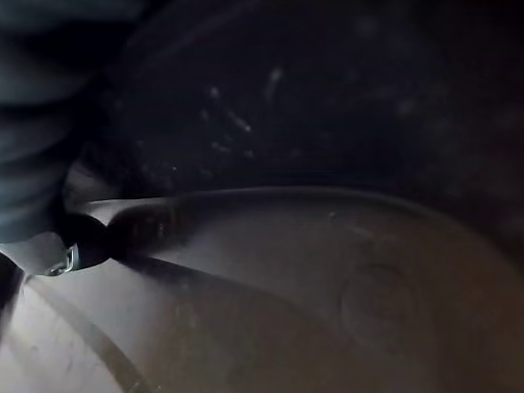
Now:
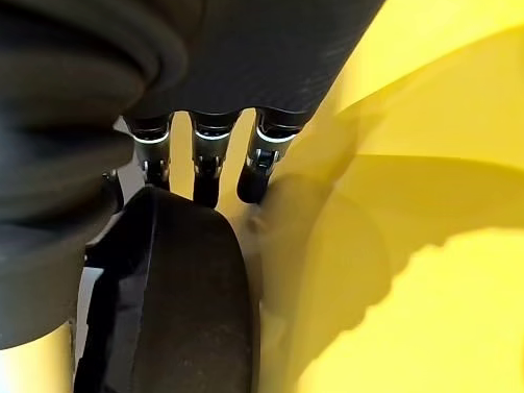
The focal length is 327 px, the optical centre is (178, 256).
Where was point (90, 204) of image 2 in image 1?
on the gripper
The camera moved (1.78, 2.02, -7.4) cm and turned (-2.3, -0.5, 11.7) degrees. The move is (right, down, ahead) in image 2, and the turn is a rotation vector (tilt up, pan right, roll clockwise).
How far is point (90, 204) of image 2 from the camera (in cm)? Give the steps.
Same point in image 1: it moves with the camera, so can't triangulate
Depth ≈ 6.0 cm
